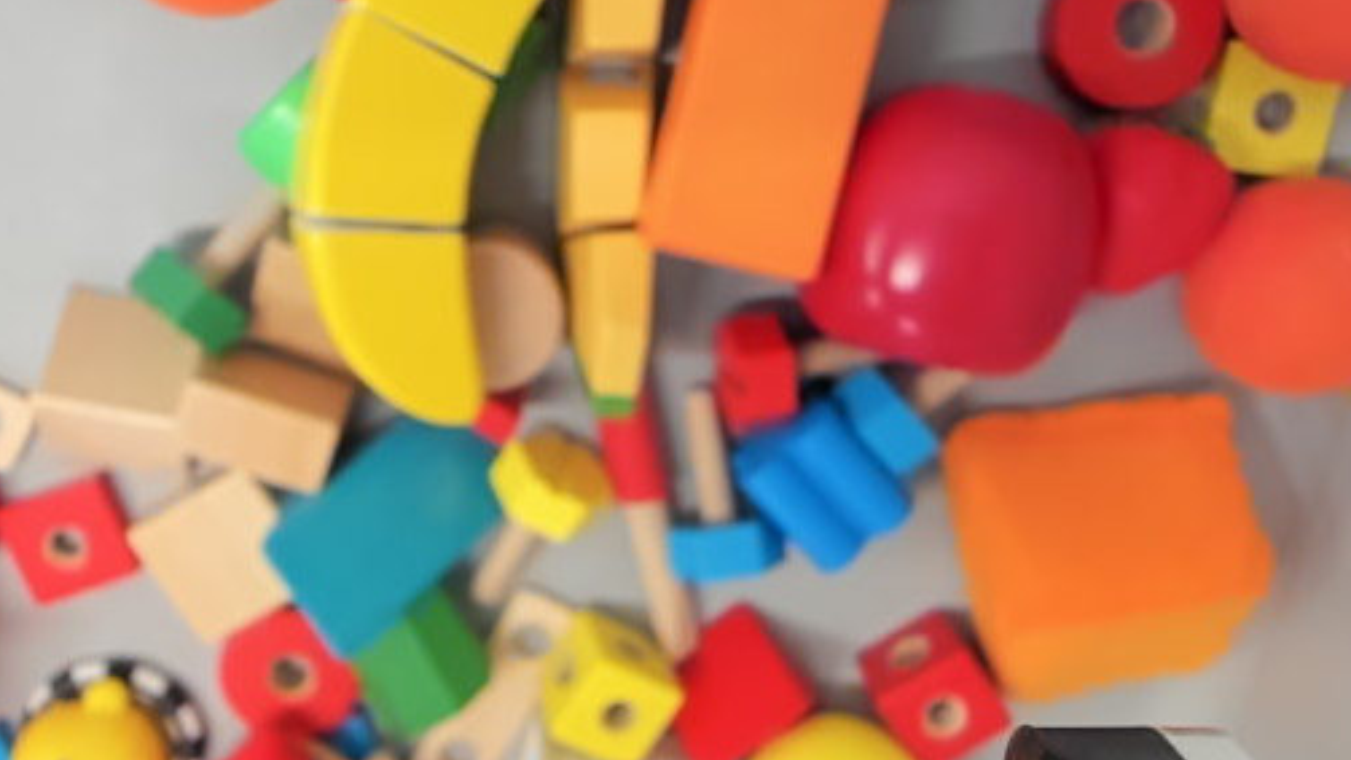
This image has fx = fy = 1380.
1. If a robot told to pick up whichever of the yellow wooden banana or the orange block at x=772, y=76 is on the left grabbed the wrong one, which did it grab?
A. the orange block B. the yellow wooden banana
A
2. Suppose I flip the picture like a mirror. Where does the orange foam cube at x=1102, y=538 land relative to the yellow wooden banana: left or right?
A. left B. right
A
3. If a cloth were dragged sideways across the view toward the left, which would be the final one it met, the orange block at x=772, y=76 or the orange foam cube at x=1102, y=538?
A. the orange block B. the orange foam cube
A
